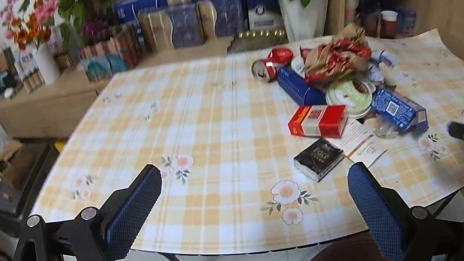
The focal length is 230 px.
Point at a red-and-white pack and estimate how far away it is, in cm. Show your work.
Location: (318, 121)
Opposite edges: (288, 121), (345, 121)
Apparent span = 345 - 288 = 57 px
Actual span ≈ 9.4 cm
Depth = focal length · actual span / apparent span = 230 · 9.4 / 57 = 37.9 cm
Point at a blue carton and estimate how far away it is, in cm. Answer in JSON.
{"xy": [399, 110], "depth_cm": 32.6}
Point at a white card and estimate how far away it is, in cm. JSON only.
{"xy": [365, 144], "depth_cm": 32.6}
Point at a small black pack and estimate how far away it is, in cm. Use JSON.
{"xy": [318, 159], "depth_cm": 31.5}
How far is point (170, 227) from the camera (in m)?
0.257
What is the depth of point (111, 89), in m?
0.587
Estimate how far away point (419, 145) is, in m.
0.321
